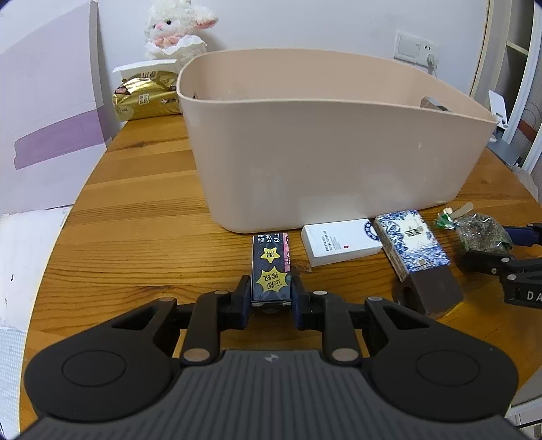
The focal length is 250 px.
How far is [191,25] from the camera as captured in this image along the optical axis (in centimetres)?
37.9

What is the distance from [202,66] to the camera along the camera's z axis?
0.773 feet

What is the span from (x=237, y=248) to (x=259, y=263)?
0.176 ft

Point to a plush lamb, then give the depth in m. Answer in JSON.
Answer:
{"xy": [176, 30], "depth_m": 0.369}

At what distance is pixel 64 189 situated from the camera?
54.7 cm

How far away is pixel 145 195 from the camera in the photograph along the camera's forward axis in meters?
0.244

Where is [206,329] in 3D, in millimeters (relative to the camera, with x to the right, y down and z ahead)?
(-21, 34, 73)

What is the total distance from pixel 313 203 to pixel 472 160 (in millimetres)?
169

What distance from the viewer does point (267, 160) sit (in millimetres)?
145

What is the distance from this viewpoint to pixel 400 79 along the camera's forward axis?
28.7 centimetres

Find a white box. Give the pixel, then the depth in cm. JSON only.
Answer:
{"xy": [338, 240], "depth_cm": 19.0}

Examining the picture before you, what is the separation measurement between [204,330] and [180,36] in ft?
1.758

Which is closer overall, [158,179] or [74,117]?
[158,179]

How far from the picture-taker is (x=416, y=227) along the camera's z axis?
19.1 cm

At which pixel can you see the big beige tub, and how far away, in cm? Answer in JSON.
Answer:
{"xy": [338, 162], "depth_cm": 15.2}

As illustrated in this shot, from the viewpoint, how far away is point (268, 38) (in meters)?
0.502

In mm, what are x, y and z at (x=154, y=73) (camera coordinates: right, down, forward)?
(-204, -256, 351)

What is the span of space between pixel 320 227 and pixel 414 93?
259 mm

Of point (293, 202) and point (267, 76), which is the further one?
point (267, 76)

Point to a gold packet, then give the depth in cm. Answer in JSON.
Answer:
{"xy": [146, 94], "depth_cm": 36.0}

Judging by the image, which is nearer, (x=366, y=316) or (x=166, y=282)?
(x=366, y=316)
